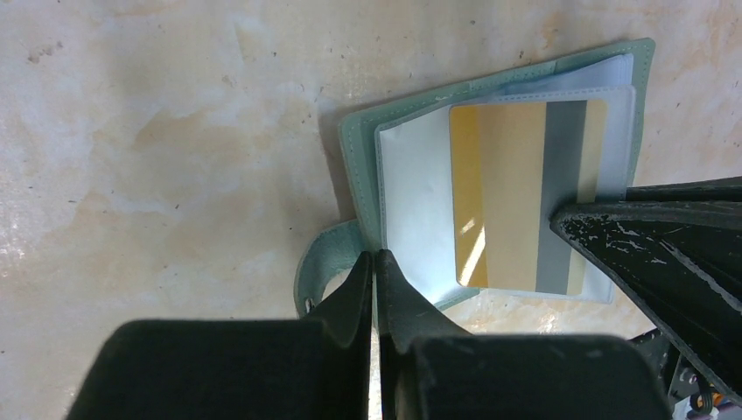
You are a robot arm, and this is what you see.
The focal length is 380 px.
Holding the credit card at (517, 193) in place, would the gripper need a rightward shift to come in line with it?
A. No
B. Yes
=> B
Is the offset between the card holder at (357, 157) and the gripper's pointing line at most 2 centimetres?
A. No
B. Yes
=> A
